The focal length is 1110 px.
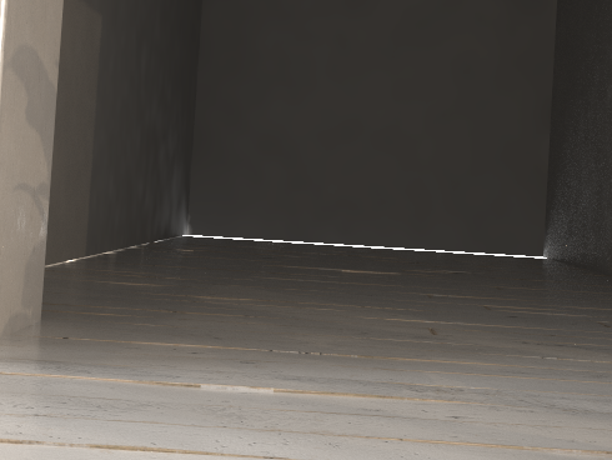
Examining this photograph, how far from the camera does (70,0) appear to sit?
436 cm

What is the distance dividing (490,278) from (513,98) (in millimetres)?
3165

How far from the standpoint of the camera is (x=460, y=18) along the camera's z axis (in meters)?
8.11

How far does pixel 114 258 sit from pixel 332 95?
349cm

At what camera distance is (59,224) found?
4.46 meters

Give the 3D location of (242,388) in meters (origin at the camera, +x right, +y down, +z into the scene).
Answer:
(-0.10, 0.26, 1.86)

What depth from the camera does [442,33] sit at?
812cm

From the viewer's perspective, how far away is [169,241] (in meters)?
6.94

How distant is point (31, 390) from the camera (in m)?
1.75

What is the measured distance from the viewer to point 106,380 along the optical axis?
1.87 metres

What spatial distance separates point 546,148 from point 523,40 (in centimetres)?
82

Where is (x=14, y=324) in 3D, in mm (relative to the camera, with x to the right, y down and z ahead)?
(-620, 199, 2388)

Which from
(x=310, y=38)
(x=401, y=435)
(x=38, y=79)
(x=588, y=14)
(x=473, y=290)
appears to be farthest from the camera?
(x=310, y=38)

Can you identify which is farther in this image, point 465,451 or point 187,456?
point 465,451

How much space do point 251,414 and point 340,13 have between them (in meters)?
6.76

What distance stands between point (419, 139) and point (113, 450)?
272 inches

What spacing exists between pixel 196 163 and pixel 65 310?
213 inches

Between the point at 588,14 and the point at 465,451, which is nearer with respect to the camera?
the point at 465,451

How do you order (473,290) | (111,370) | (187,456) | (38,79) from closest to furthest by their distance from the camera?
1. (187,456)
2. (111,370)
3. (38,79)
4. (473,290)

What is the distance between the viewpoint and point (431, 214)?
816cm

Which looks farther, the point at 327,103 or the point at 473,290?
the point at 327,103

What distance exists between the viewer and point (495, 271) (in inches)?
229

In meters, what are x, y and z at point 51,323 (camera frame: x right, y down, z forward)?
(-0.58, 0.21, 2.57)
